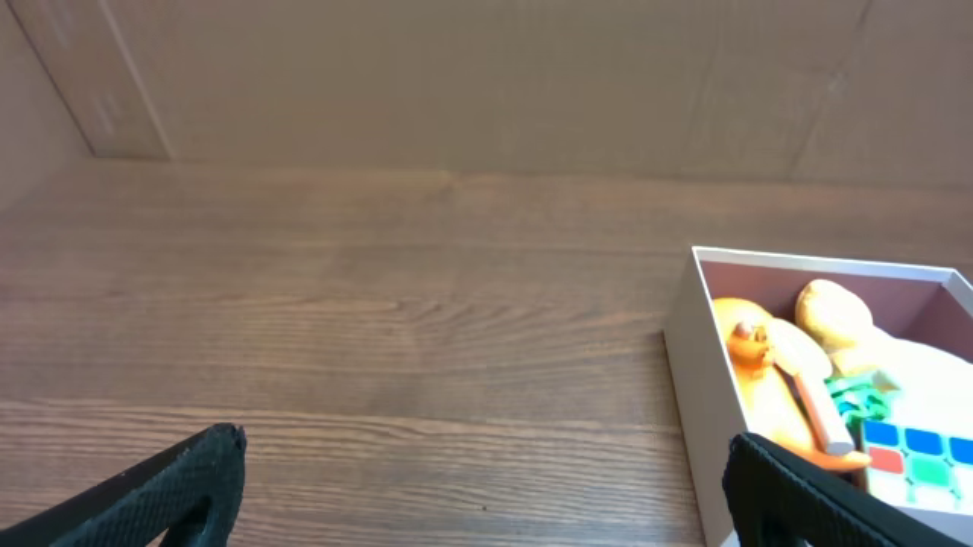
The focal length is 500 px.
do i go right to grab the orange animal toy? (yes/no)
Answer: yes
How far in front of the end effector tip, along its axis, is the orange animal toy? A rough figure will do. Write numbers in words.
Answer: six inches
